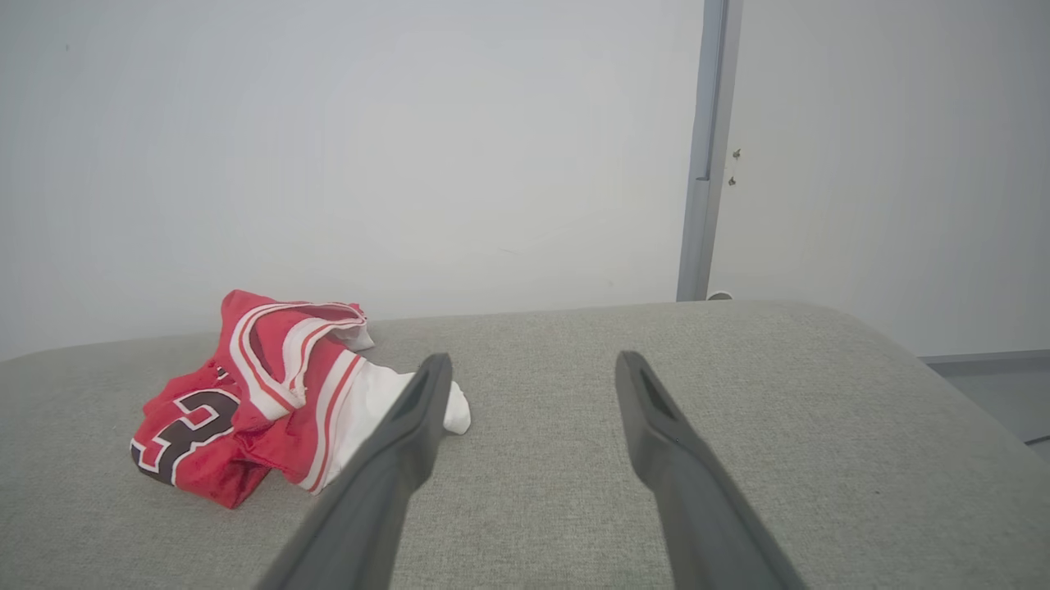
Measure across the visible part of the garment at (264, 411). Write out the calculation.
Actual span ≈ 17.0 cm
Opposite edges: (202, 495), (344, 304)
Apparent span = sqrt((344 - 202)^2 + (495 - 304)^2) = 238 px
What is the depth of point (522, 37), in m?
0.47
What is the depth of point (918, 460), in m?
0.23
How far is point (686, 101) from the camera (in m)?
0.51
